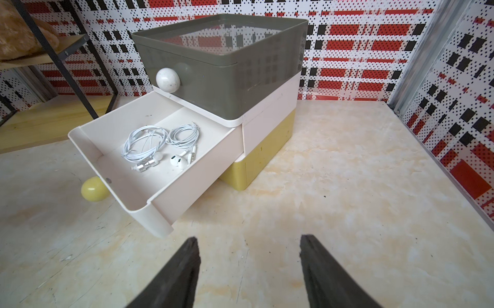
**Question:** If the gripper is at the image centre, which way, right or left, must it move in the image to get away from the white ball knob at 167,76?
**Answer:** right

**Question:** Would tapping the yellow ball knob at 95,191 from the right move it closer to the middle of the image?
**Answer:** no

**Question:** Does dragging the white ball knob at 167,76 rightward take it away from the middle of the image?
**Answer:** no

